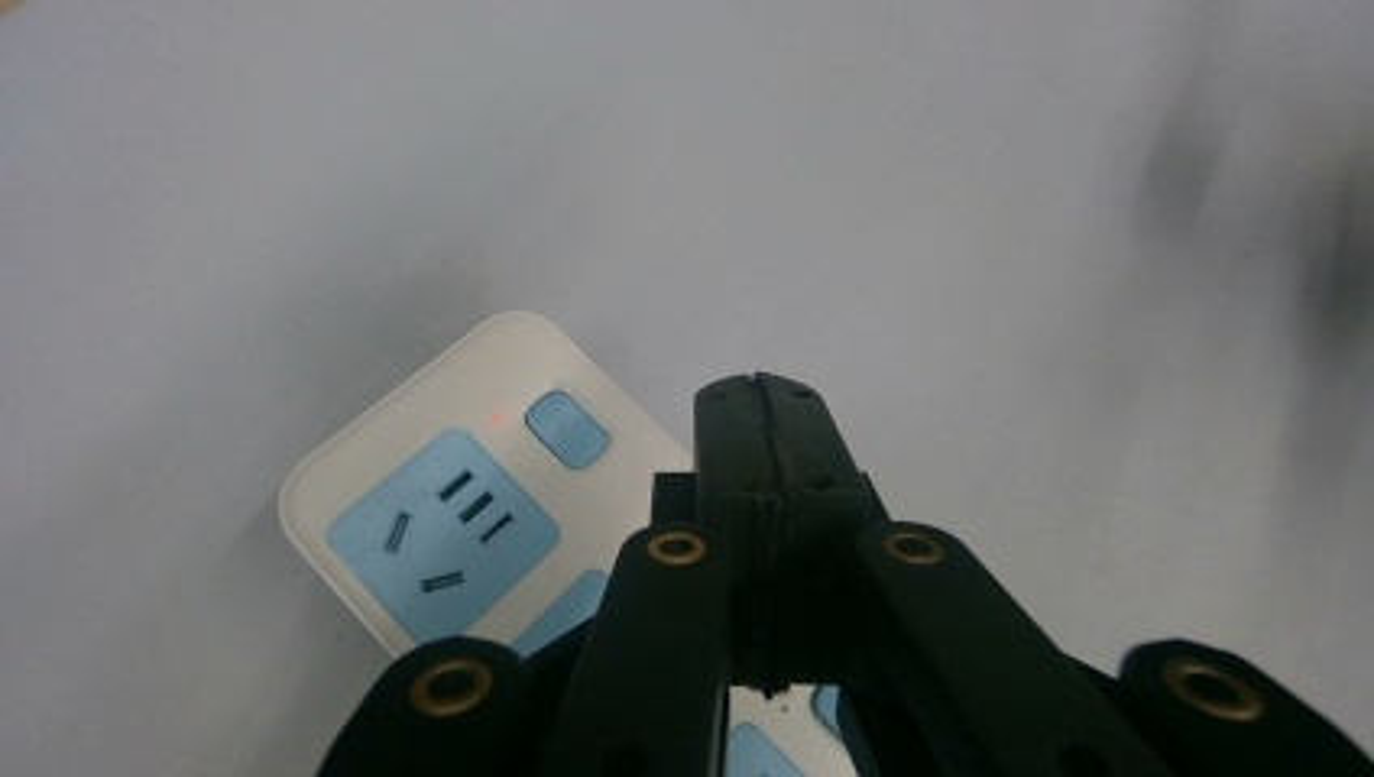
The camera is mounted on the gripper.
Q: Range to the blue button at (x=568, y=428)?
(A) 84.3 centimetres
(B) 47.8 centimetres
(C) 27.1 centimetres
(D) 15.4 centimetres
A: (D) 15.4 centimetres
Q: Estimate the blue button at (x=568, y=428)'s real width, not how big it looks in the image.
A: 1.1 centimetres
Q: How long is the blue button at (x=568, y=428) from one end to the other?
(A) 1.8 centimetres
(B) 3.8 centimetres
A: (A) 1.8 centimetres
